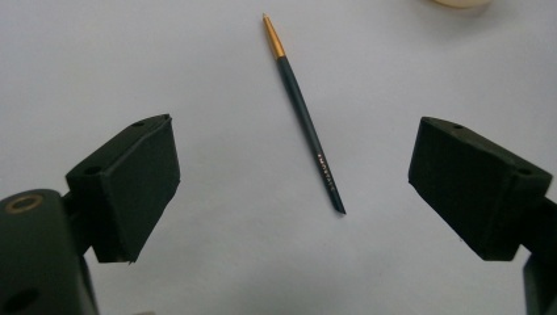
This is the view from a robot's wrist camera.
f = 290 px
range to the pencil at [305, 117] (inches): 7.2
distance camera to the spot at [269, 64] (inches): 7.7
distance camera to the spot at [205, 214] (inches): 6.2
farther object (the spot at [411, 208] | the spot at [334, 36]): spot at [334, 36]
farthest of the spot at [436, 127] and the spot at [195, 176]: spot at [195, 176]
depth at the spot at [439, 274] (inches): 6.5
